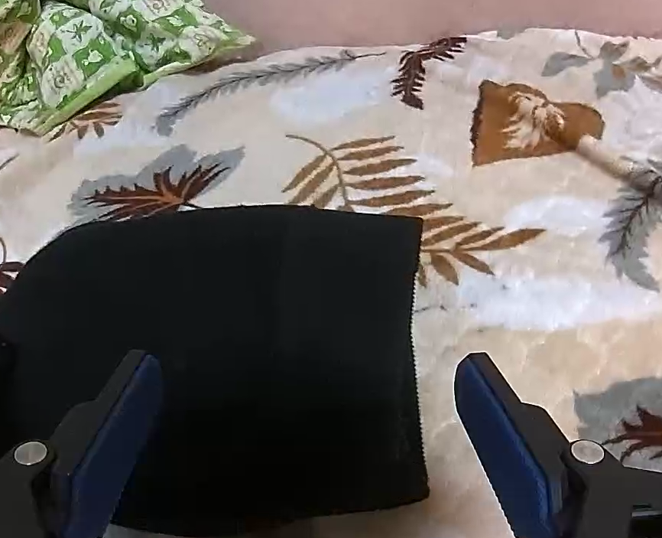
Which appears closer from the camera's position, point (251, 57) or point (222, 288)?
point (222, 288)

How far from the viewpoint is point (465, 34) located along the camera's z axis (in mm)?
491

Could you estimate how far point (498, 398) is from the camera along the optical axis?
0.096m

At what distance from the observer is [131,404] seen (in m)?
0.096

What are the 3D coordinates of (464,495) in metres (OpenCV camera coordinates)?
(0.055, 0.093, 0.171)

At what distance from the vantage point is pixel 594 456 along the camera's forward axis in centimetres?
7.4

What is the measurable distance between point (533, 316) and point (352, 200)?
0.455 feet

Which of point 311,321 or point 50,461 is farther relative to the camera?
point 311,321

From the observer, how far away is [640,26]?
0.437 m

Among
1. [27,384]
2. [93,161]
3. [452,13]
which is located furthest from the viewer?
[452,13]

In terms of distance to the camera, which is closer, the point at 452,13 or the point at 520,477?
the point at 520,477

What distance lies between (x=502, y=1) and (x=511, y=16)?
0.021m

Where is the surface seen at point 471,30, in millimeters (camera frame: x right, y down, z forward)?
(170, -277, 487)

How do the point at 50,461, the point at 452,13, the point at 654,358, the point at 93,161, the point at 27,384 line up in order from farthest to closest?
the point at 452,13 > the point at 93,161 > the point at 654,358 > the point at 27,384 > the point at 50,461

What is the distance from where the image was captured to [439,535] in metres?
0.161

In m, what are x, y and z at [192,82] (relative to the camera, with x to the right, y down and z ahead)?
(-0.150, -0.201, 0.467)

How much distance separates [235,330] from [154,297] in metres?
0.038

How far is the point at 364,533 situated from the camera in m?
0.166

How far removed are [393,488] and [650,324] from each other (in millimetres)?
162

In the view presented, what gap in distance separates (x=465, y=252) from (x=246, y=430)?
163 millimetres

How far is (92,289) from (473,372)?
15.7 centimetres

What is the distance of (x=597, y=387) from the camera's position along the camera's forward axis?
0.192 meters

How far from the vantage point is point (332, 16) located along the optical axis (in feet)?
1.652
